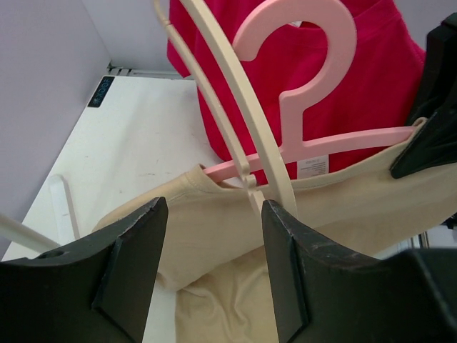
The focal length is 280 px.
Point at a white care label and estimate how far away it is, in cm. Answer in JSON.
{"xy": [316, 166], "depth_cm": 25.4}
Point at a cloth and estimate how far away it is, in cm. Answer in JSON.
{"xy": [373, 98], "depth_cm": 32.0}
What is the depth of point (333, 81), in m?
0.187
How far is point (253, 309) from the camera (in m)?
0.437
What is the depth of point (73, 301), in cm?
6.1
